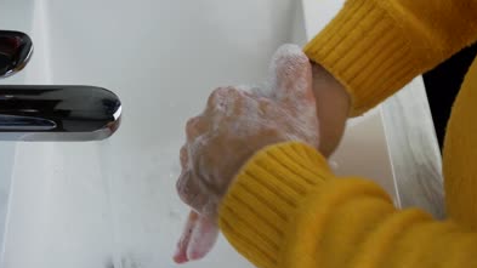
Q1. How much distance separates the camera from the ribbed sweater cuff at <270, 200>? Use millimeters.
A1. That's 639 millimeters.

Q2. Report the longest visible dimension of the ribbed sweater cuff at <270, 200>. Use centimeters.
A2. It comes to about 8.3 centimeters.

